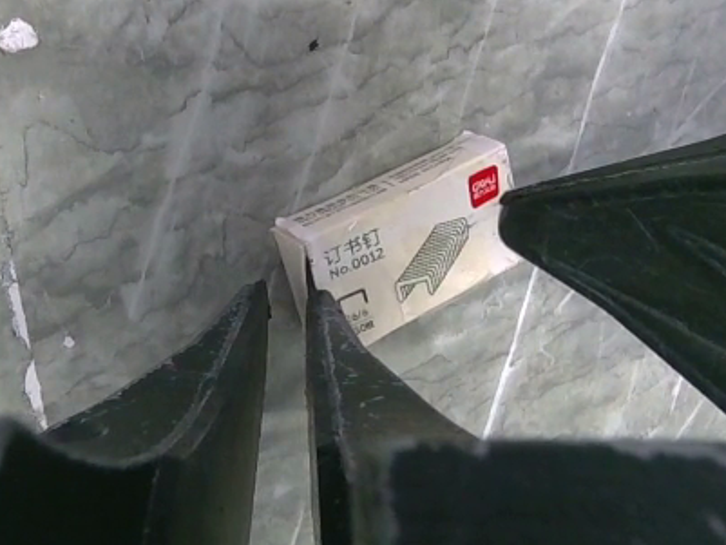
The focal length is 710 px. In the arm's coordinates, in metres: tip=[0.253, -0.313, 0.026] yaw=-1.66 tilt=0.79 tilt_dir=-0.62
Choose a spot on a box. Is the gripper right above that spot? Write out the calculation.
Box: pixel (402, 241)
Where the gripper would land: (261, 284)
Error right in the picture ~ 0.026 m
Error up in the picture ~ 0.011 m
Picture right, in the arm's axes = (cos(yaw), sin(yaw)) = (cos(-1.66), sin(-1.66)) = (-0.089, -0.996)
Picture up, in the arm's axes = (-sin(yaw), cos(yaw)) = (0.996, -0.089)
Move = error right * picture right + error up * picture up = 0.026 * (-0.089, -0.996) + 0.011 * (0.996, -0.089) = (0.009, -0.027) m
New position = tip + move = (0.253, -0.313) + (0.009, -0.027) = (0.262, -0.340) m
Distance to move = sqrt(0.009**2 + (-0.027)**2) = 0.028 m
Lined up (within 0.02 m)? 0.028 >= 0.02, so no
